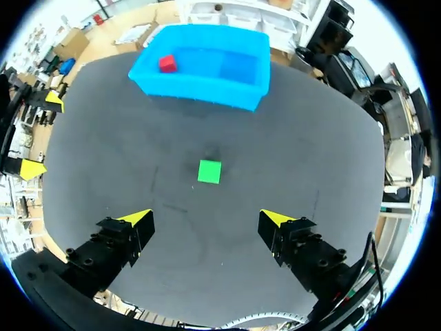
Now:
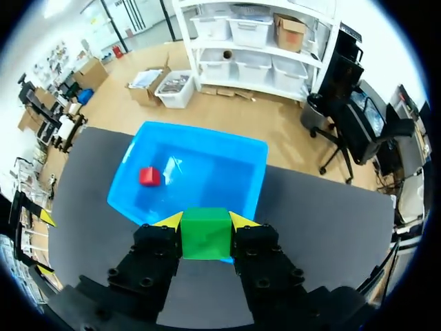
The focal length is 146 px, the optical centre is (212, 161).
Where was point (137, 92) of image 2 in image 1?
[124, 47]
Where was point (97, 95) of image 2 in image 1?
[80, 62]
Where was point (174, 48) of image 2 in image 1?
[160, 7]
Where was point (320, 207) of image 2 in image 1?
[316, 95]
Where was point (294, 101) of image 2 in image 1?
[282, 52]
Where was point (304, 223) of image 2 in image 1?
[305, 102]
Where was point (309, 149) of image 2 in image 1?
hidden
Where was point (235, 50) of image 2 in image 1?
[225, 4]
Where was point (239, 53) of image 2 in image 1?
[229, 7]
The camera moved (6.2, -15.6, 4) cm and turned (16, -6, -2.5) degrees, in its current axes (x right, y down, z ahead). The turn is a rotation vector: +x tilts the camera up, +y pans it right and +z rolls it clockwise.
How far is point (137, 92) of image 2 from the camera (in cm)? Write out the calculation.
Match in image 1: (124, 47)
Lens distortion: too large to triangulate
Depth by eye: about 124.2 cm
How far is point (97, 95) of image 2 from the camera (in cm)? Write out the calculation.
Match in image 1: (80, 62)
Lens distortion: too large to triangulate
Depth by eye: about 181.6 cm
